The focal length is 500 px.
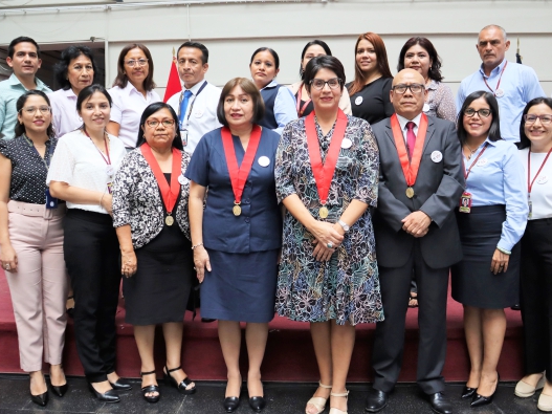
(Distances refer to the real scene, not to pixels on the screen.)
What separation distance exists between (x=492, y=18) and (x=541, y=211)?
4.86m

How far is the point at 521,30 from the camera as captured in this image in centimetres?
642

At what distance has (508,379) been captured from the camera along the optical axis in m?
2.91

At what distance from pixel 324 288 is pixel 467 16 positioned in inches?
215

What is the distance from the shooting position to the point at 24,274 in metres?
2.68

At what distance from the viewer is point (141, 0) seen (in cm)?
686

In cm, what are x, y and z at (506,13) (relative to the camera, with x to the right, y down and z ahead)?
(299, -252, 643)

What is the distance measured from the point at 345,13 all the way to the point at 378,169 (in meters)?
4.81

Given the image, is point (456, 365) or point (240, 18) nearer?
point (456, 365)

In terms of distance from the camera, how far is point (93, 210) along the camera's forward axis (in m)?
2.63

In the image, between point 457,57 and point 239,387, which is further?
point 457,57

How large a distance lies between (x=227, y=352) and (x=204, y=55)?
5.97ft

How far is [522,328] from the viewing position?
288 centimetres

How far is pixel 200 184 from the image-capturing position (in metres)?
2.50

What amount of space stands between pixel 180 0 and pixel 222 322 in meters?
5.37

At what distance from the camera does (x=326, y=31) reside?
6.59 metres

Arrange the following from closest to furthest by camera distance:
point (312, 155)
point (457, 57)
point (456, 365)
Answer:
point (312, 155)
point (456, 365)
point (457, 57)

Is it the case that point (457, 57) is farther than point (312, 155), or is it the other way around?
point (457, 57)

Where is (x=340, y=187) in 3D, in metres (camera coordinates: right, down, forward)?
(0.31, -0.09, 2.35)

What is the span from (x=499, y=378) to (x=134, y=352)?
216 centimetres

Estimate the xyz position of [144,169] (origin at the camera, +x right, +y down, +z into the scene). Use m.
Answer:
(-0.67, -0.19, 2.57)

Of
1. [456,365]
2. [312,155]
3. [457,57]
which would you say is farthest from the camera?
[457,57]

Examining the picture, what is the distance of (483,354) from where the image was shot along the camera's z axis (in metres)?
2.72
